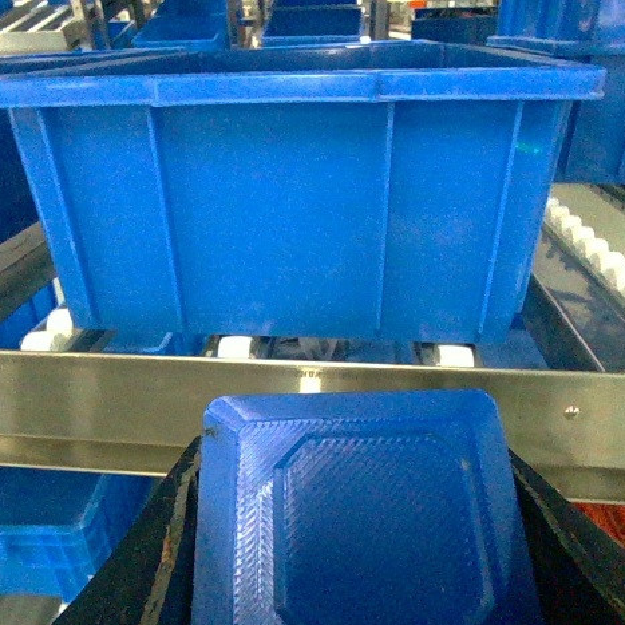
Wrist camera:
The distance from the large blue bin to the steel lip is 223 millimeters.
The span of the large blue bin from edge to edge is 164 millimeters.
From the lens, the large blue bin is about 323 millimeters away.
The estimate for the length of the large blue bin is 308 millimeters.
